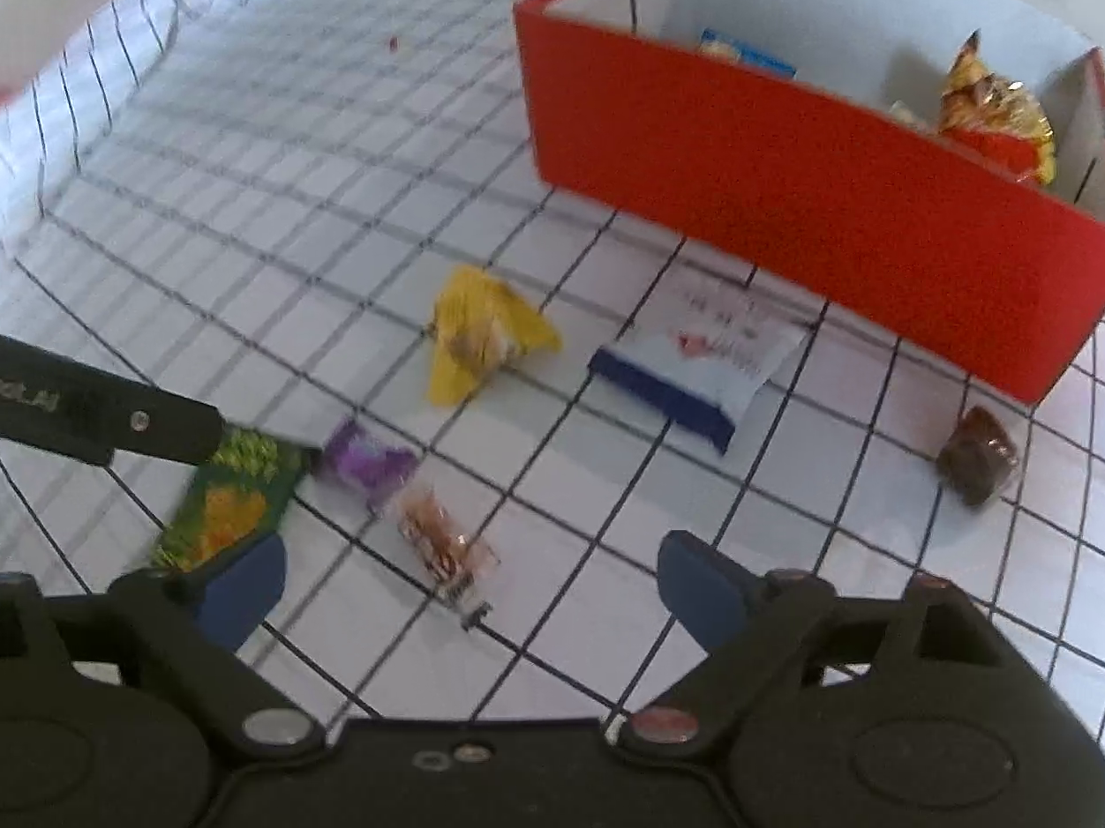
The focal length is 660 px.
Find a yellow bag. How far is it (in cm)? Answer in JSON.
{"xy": [483, 331], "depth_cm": 25.3}
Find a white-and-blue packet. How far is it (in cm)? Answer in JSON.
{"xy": [691, 365], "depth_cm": 24.6}
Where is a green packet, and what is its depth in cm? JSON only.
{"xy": [227, 503], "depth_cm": 25.0}
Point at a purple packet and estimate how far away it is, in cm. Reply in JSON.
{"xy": [368, 463], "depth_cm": 25.8}
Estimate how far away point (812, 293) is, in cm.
27.7
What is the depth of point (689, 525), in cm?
22.8
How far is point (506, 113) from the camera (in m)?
0.396
